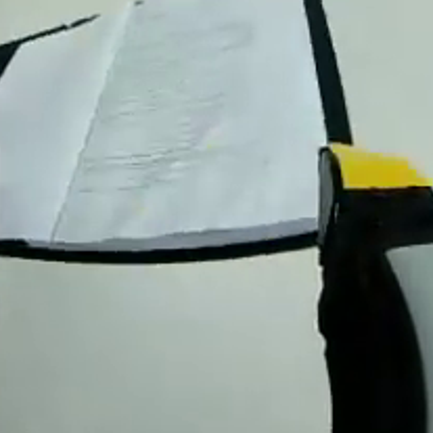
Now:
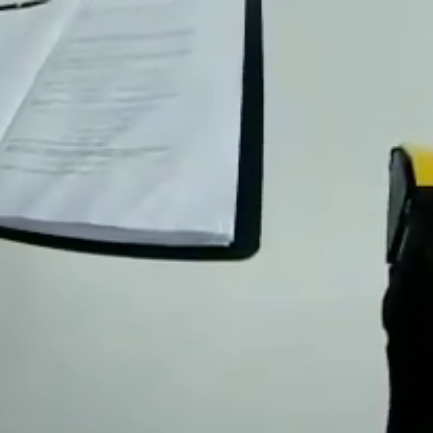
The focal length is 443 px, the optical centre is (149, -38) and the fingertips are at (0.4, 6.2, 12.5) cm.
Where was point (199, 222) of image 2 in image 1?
[299, 209]
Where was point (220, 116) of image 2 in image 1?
[299, 98]
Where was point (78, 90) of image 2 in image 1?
[148, 99]
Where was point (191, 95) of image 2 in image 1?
[265, 83]
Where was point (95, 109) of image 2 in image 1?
[170, 114]
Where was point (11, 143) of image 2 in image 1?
[88, 164]
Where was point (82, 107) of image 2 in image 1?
[156, 115]
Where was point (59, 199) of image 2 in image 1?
[149, 213]
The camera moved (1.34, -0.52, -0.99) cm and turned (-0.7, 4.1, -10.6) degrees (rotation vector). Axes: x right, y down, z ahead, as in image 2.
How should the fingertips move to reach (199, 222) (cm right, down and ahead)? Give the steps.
In image 1: (299, 209)
Lens distortion: too large to triangulate
Depth ≈ 21.9 cm
Right of the camera ≈ 2.8 cm
Down from the camera ≈ 14.8 cm
From the fingertips = (right, down, depth) − fingertips = (2.8, 14.8, 21.9) − (0.4, 6.2, 12.5) = (2.4, 8.6, 9.4) cm
Between the fingers? no
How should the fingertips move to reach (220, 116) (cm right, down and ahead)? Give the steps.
In image 1: (299, 98)
Lens distortion: too large to triangulate
Depth ≈ 29.2 cm
Right of the camera ≈ 4.9 cm
Down from the camera ≈ 10.7 cm
From the fingertips = (right, down, depth) − fingertips = (4.9, 10.7, 29.2) − (0.4, 6.2, 12.5) = (4.5, 4.5, 16.7) cm
Between the fingers? no
